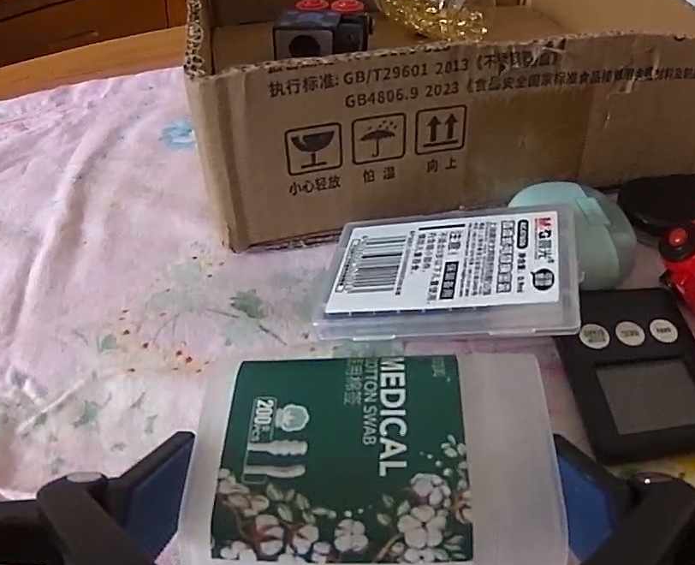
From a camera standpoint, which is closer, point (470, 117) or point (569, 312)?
point (569, 312)

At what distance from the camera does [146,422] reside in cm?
19.0

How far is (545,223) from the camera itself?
210 mm

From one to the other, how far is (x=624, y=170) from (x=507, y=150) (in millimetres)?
65

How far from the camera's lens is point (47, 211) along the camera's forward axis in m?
0.275

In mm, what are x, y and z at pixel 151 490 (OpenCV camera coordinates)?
(-38, 39, 113)

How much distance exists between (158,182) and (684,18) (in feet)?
0.916

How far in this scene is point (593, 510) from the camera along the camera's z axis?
0.104 metres

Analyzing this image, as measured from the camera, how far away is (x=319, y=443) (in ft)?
0.435

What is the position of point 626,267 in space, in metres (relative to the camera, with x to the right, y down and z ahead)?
(0.103, -0.006, 0.220)

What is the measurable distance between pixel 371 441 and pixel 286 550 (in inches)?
1.19

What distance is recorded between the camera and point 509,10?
1.432 ft

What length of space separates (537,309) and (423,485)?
0.081 meters

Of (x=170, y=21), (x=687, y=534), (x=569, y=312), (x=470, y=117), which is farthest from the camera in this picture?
(x=170, y=21)

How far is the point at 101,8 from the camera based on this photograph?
0.985 meters

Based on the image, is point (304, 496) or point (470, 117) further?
point (470, 117)

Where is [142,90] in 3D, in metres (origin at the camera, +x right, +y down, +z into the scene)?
(-0.125, -0.117, 0.362)

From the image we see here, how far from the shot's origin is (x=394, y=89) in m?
0.213

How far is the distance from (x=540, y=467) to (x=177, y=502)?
2.96 inches

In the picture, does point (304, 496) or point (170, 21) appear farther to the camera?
point (170, 21)

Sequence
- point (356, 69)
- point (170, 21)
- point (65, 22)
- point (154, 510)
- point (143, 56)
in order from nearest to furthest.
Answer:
point (154, 510)
point (356, 69)
point (143, 56)
point (65, 22)
point (170, 21)

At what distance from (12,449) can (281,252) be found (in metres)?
0.125

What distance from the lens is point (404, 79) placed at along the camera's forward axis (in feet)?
0.695
